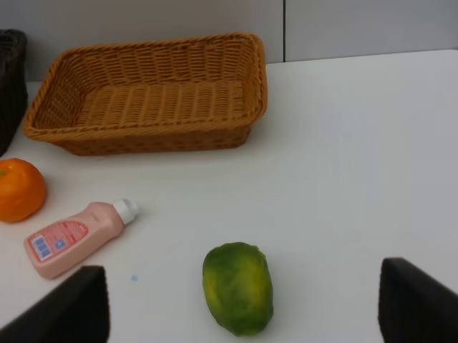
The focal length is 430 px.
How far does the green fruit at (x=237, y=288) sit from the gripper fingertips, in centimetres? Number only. 24
